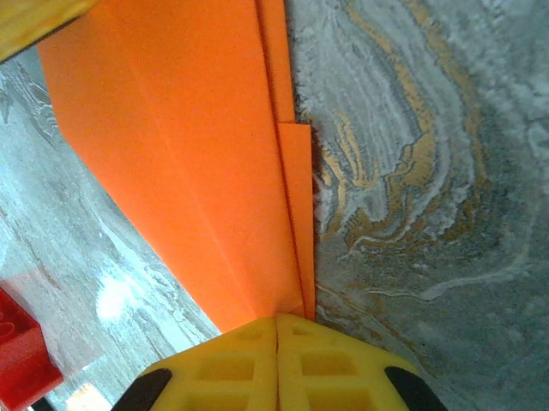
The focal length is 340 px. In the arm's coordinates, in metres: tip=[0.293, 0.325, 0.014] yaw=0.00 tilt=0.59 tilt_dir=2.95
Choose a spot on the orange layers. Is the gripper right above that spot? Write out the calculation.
Orange layers: pixel (190, 145)
Spot straight below the gripper: (282, 329)
Offset right in the picture ≈ -0.020 m
Offset up in the picture ≈ 0.052 m
Picture right, in the arm's axes = (cos(yaw), sin(yaw)) = (cos(0.00), sin(0.00)) = (1.000, 0.000)
Picture up, in the arm's axes = (-sin(yaw), cos(yaw)) = (0.000, 1.000)
Move = offset right × picture right + offset up × picture up = -0.020 × (1.000, 0.000) + 0.052 × (0.000, 1.000) = (-0.020, 0.052) m
Target = tip + move = (0.293, 0.325) + (-0.020, 0.052) = (0.273, 0.377) m
Length of the move = √((-0.020)² + 0.052²) = 0.056 m
Lined up (within 0.02 m)? 0.056 ≥ 0.02, so no
